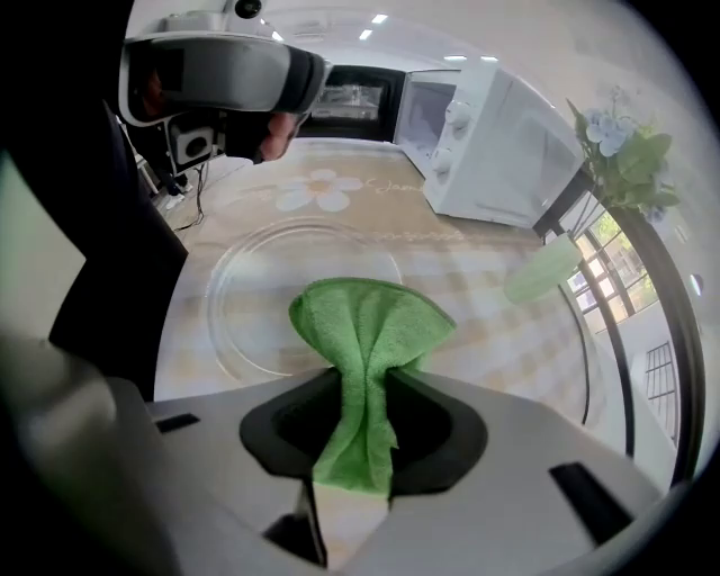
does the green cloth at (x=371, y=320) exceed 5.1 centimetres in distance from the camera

Yep

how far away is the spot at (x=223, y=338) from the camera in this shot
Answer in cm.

15.4

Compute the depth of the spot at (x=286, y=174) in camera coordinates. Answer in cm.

33.2

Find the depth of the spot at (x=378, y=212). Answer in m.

0.282

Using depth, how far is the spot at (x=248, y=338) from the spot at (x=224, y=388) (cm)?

6.0

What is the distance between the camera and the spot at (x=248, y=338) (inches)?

6.3

